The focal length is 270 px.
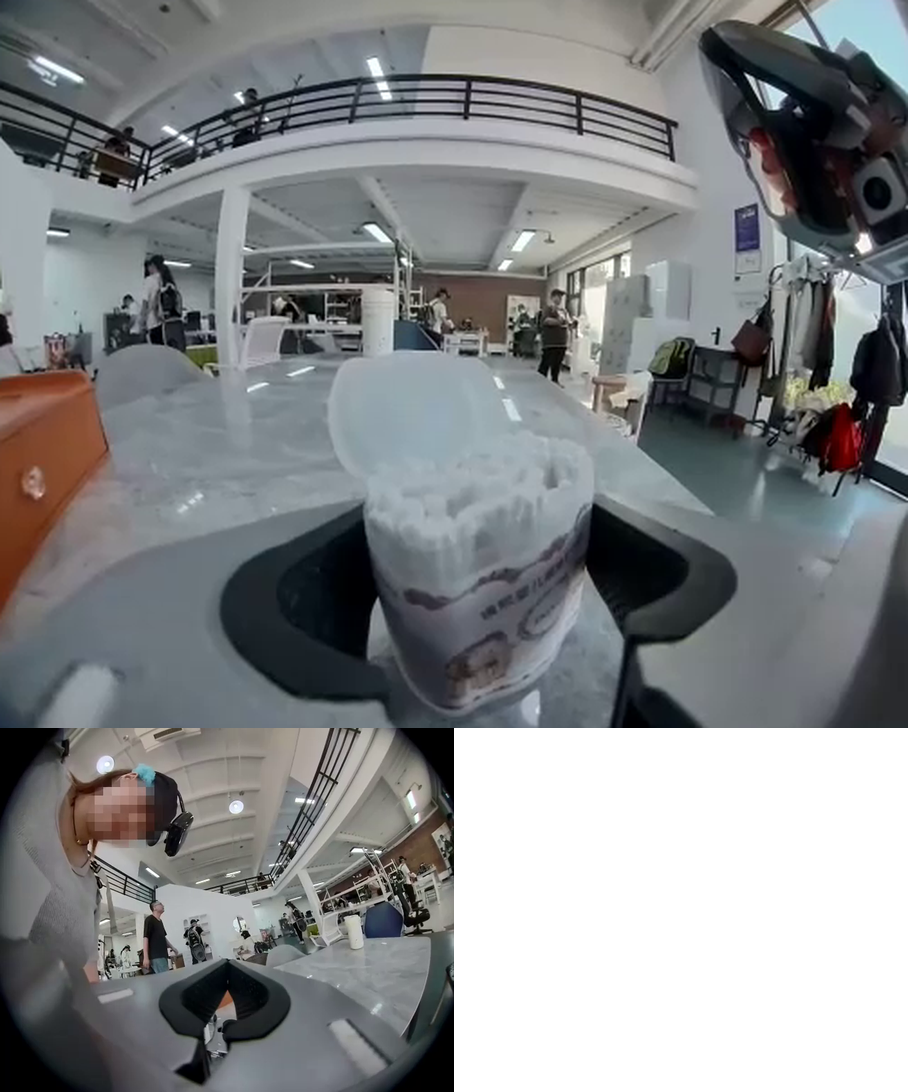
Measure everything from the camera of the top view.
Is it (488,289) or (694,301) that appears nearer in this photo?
(694,301)

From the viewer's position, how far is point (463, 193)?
3358mm

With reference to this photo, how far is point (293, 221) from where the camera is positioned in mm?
4078

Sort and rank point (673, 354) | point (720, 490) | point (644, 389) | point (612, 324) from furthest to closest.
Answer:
1. point (612, 324)
2. point (673, 354)
3. point (720, 490)
4. point (644, 389)

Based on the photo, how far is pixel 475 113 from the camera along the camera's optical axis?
231.8cm

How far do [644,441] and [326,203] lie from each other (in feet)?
16.411

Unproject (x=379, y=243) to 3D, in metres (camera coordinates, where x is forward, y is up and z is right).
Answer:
(2.556, 1.191, -0.744)

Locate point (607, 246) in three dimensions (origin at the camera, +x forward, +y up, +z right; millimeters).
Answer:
(4194, 2121, 2696)

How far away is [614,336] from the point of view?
3.561 metres

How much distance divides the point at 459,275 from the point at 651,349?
12.536 ft

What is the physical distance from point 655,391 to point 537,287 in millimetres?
3417

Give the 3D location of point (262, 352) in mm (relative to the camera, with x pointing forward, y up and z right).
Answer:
(1800, 79, -1392)

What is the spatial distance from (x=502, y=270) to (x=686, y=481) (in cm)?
491.7

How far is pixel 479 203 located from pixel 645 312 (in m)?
2.783

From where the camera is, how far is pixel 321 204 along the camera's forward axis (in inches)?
145.58

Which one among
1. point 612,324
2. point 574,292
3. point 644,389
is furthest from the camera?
point 574,292

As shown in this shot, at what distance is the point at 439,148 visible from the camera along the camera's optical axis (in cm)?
223.9

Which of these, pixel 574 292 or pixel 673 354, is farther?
pixel 574 292

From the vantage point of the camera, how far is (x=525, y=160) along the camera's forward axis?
222.5cm

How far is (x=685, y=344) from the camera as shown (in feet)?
6.605

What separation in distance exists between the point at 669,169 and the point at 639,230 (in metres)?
1.335

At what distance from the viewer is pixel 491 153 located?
222.5 centimetres

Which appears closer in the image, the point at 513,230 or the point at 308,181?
the point at 308,181
